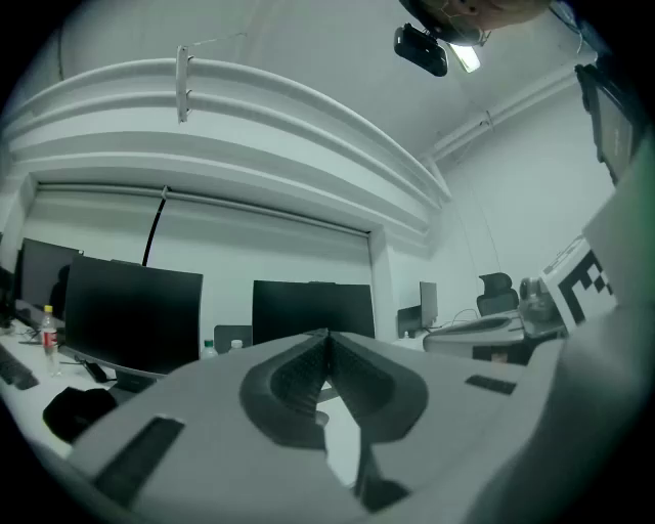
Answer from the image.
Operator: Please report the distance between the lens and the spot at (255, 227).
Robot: ~0.932 m
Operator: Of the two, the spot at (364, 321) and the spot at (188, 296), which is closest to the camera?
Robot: the spot at (188, 296)
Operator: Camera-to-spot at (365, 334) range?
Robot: ~0.626 m
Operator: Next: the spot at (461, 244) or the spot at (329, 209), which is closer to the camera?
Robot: the spot at (329, 209)
